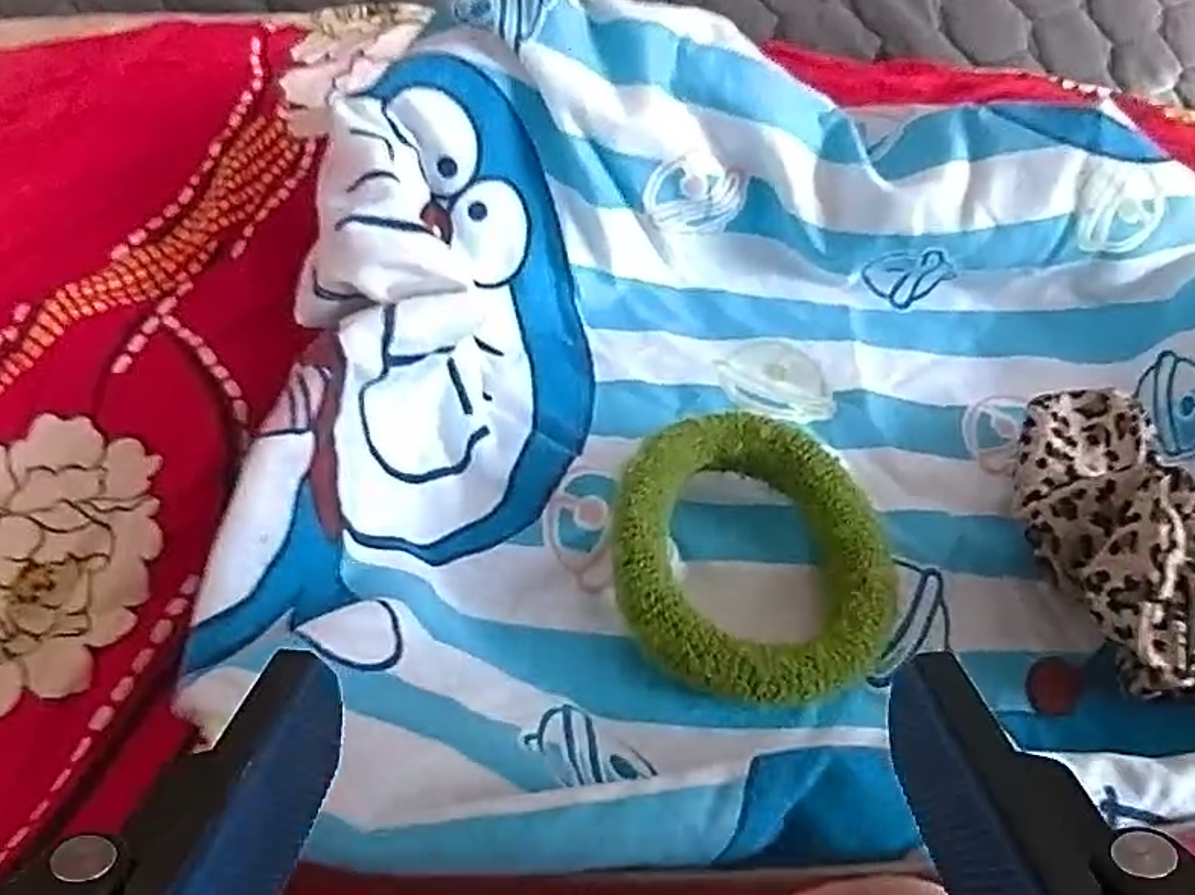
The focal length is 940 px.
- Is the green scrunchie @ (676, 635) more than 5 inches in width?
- no
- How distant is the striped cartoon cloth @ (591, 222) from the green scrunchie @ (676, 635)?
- Somewhere around 6 inches.
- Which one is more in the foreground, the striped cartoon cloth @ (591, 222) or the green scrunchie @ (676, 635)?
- The green scrunchie sits closer.
